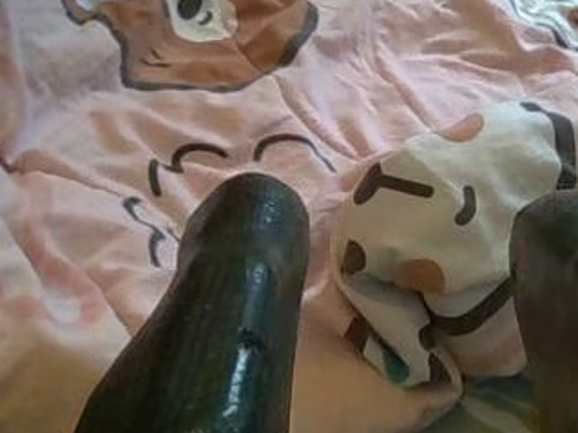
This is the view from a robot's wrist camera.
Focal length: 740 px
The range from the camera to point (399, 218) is 0.281 meters.
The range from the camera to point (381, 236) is 0.282 meters.
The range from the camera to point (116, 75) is 0.424 meters.
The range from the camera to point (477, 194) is 0.283 meters.
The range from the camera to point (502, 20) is 0.534 meters.
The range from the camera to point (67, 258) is 0.303 meters.
